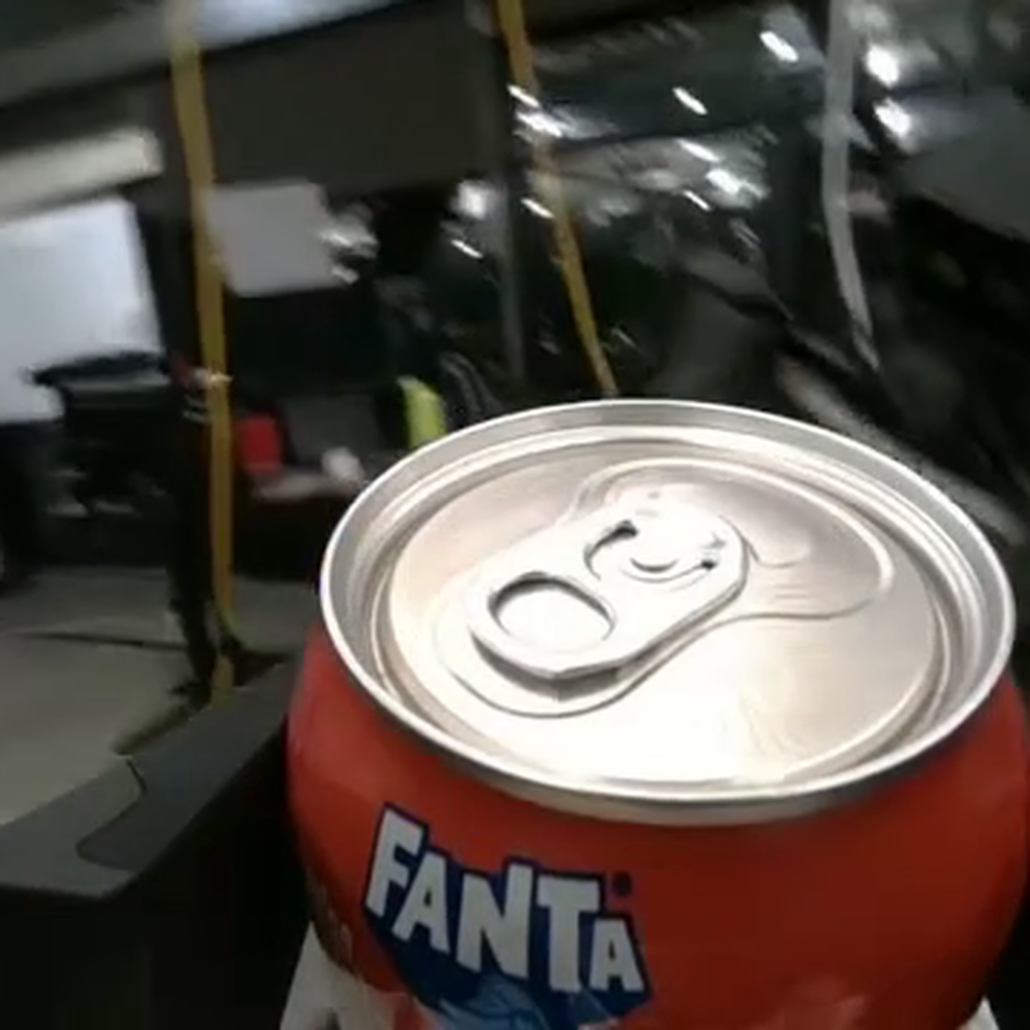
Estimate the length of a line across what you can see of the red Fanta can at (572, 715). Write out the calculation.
Actual size ≈ 6.2 cm
Edge pixels: (290, 715), (1025, 715)
Apparent size = 1025 − 290 = 735 px
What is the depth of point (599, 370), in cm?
334.8
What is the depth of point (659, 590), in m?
0.079
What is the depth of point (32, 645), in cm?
369.6
